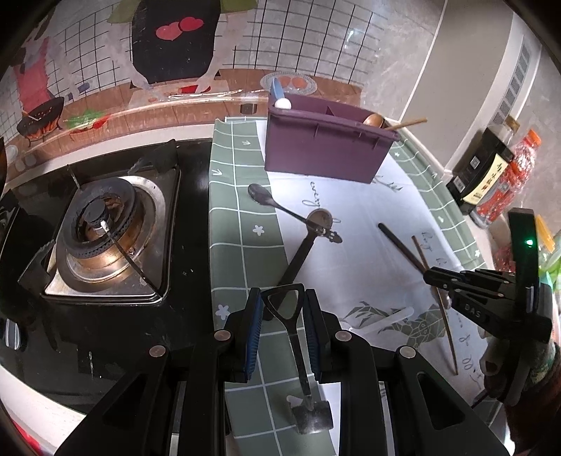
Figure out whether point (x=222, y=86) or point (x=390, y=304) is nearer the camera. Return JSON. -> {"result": "point (x=390, y=304)"}
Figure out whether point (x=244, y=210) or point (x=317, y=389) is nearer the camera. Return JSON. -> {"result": "point (x=317, y=389)"}
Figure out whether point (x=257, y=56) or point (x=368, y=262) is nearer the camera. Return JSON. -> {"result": "point (x=368, y=262)"}
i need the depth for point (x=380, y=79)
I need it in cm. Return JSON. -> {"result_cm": 35.5}
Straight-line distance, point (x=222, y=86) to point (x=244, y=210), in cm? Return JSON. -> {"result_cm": 27.8}
